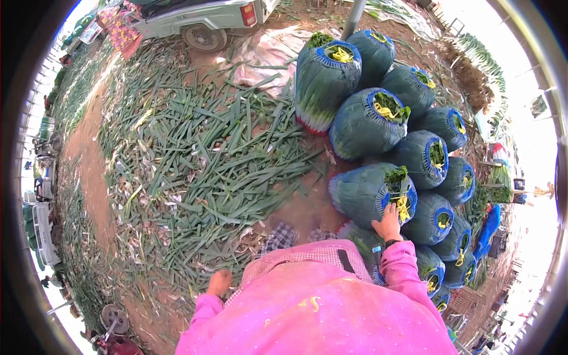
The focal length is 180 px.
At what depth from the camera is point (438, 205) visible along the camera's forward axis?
602mm

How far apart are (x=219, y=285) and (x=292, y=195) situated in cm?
84.1

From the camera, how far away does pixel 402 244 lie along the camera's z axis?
1.279 ft

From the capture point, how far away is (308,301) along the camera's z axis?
0.208m

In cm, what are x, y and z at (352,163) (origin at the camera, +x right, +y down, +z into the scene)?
(40.0, -13.5, 117.8)

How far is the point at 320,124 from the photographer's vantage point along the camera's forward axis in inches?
43.67

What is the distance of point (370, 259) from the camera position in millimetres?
625

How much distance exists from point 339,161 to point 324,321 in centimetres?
115.2

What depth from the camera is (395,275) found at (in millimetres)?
340

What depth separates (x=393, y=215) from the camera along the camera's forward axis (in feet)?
1.752

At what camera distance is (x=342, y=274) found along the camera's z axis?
1.075 ft

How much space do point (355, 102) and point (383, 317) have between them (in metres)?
0.682

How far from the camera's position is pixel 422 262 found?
617mm

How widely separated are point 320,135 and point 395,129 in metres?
0.706

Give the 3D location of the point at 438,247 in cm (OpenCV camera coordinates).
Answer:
(76.6, 33.7, 68.5)

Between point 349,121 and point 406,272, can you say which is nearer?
point 406,272

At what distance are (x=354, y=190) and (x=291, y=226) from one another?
624 mm

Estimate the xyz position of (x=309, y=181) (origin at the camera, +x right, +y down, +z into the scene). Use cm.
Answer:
(11.9, -1.4, 127.6)

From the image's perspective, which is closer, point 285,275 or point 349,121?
point 285,275

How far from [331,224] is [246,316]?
1.106 meters
